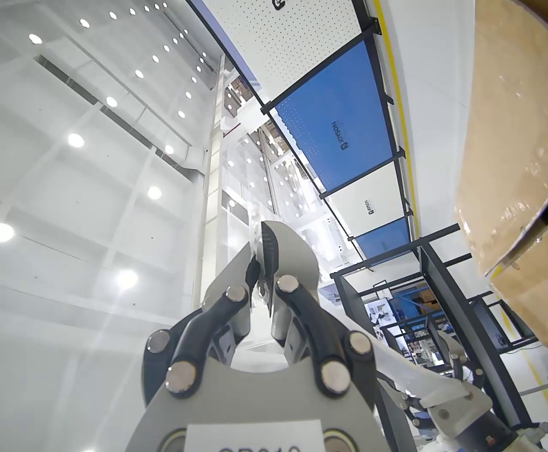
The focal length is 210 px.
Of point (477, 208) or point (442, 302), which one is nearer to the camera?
point (477, 208)

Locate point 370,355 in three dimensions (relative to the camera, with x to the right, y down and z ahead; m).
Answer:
(0.034, 0.046, 0.072)

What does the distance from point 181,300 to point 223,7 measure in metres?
4.773

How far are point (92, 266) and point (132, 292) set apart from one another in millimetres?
830

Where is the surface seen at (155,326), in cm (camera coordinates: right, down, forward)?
(-226.3, 192.8, 379.3)

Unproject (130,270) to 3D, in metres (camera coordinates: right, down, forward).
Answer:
(-2.831, 0.914, 3.928)

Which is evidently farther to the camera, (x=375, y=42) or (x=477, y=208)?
(x=375, y=42)

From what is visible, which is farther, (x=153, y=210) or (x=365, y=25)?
(x=153, y=210)

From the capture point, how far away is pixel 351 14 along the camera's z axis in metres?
1.531

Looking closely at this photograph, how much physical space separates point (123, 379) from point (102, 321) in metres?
0.981

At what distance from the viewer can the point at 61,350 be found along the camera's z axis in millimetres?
2659

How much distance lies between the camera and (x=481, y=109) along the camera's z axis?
16.7cm

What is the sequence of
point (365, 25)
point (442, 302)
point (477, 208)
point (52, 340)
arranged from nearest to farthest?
point (477, 208) < point (442, 302) < point (365, 25) < point (52, 340)

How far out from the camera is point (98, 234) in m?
3.726

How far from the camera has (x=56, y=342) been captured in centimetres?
265.8

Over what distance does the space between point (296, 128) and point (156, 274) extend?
4.035m

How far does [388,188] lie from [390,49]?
1544 mm

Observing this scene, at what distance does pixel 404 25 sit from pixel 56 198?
17.254 feet

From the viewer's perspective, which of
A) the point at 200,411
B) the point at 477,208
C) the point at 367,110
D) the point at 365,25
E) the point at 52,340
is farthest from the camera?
the point at 52,340

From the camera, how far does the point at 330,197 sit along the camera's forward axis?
2.777m

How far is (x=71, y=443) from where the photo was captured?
7.452 feet

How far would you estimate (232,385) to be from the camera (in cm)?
6.0

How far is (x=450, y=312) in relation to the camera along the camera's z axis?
789mm
